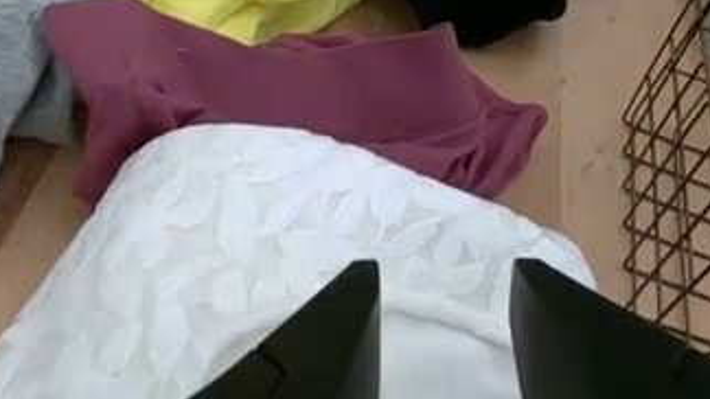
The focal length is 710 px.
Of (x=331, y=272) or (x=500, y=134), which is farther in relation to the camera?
(x=500, y=134)

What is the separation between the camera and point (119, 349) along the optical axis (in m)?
0.185

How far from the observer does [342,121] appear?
294mm

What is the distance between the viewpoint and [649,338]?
76mm

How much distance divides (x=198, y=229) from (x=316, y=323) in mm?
139

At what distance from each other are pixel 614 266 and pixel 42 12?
10.92 inches

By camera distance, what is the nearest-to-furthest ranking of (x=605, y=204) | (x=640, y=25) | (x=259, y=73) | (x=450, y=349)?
1. (x=450, y=349)
2. (x=259, y=73)
3. (x=605, y=204)
4. (x=640, y=25)

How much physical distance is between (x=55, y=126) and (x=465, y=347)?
0.610 feet

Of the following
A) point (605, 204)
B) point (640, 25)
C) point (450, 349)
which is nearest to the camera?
point (450, 349)

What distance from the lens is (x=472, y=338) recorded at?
0.230 m

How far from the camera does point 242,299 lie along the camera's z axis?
0.200 metres

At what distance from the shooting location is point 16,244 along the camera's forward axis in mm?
276

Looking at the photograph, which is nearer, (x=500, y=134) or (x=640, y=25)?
(x=500, y=134)

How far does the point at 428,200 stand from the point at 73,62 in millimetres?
136

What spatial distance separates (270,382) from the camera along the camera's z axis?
68 millimetres

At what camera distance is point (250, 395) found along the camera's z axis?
6.5 centimetres

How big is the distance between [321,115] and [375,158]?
2.02 inches

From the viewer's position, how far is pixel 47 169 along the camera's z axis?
29.7 centimetres

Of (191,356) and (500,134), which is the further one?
(500,134)

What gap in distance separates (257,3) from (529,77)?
168mm

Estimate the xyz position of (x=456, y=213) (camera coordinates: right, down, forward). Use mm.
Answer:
(36, 5, 247)

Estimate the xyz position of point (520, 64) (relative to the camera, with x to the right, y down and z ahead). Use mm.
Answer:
(98, -80, 414)

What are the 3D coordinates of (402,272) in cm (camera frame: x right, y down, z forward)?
(1.5, 2.3, 22.8)
